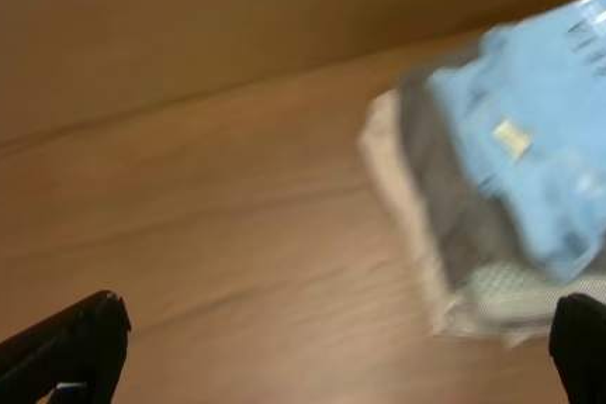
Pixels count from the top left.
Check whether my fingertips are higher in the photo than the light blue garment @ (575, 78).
No.
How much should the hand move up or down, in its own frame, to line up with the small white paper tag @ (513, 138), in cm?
7.7 cm down.
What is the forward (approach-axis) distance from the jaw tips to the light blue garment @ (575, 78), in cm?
Approximately 29.6 cm.
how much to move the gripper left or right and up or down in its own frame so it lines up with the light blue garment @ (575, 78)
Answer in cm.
19.4 cm right; 3.2 cm down.
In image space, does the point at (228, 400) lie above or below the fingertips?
Below.
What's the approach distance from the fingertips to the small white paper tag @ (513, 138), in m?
Approximately 0.274 m.
